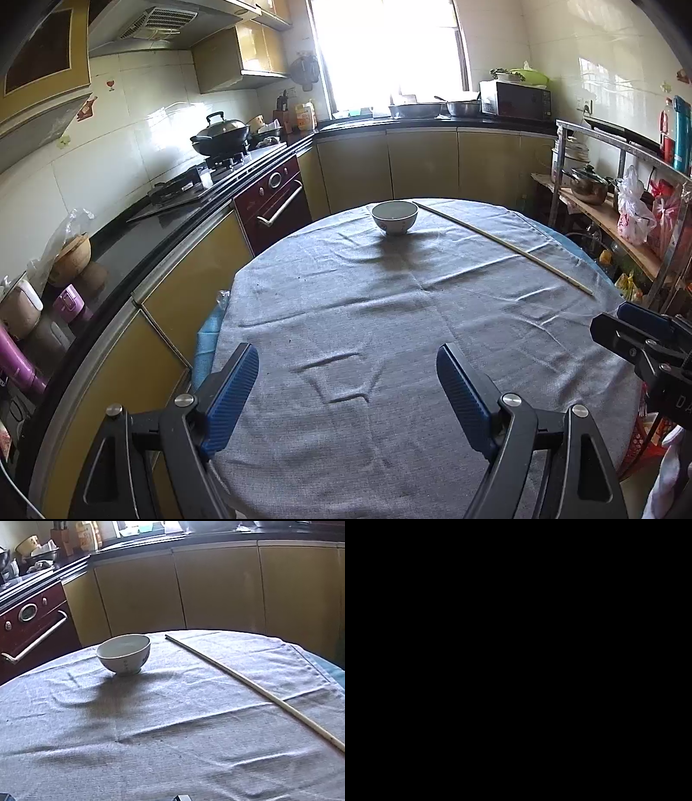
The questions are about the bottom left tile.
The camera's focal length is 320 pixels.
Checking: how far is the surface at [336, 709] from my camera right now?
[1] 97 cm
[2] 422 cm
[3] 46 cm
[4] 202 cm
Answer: 3
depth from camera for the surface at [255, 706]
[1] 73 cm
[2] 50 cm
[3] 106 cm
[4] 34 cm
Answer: 2
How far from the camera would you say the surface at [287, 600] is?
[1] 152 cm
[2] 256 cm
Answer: 1
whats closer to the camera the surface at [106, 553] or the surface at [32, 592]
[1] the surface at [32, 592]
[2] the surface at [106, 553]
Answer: 1
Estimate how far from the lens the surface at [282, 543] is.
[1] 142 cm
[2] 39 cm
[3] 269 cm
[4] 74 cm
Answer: 1
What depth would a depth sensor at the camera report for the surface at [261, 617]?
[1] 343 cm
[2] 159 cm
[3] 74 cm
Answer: 2
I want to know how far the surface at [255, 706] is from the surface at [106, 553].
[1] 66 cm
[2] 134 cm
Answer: 2
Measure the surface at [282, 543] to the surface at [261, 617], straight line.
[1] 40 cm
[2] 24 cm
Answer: 1
